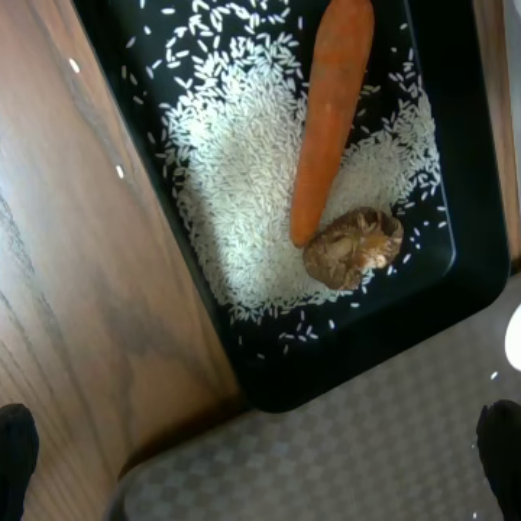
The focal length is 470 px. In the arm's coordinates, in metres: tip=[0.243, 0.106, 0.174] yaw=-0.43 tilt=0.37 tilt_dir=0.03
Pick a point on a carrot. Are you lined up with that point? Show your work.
Carrot: pixel (348, 23)
Spot straight below the gripper: (150, 231)
Offset right in the image ~ 0.100 m
Offset up in the image ~ 0.108 m
Image right, in the arm's axes = (cos(yaw), sin(yaw)) = (cos(-0.43), sin(-0.43)) = (0.909, -0.417)
Image up, in the arm's axes = (-sin(yaw), cos(yaw)) = (0.417, 0.909)
Move = offset right * image right + offset up * image up = 0.100 * (0.909, -0.417) + 0.108 * (0.417, 0.909) = (0.136, 0.056) m
Goal = tip + move = (0.243, 0.106) + (0.136, 0.056) = (0.379, 0.162) m
Length of the move = sqrt(0.136**2 + 0.056**2) = 0.147 m
Lined up (within 0.02 m)? 0.147 >= 0.02, so no
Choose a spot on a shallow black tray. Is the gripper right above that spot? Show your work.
Shallow black tray: pixel (450, 282)
Spot straight below the gripper: (150, 231)
Offset right in the image ~ 0.202 m
Offset up in the image ~ -0.048 m
Image right, in the arm's axes = (cos(yaw), sin(yaw)) = (cos(-0.43), sin(-0.43)) = (0.909, -0.417)
Image up, in the arm's axes = (-sin(yaw), cos(yaw)) = (0.417, 0.909)
Move = offset right * image right + offset up * image up = 0.202 * (0.909, -0.417) + (-0.048) * (0.417, 0.909) = (0.164, -0.128) m
Goal = tip + move = (0.243, 0.106) + (0.164, -0.128) = (0.407, -0.022) m
Length of the move = sqrt(0.164**2 + (-0.128)**2) = 0.208 m
Lined up (within 0.02 m)? 0.208 >= 0.02, so no
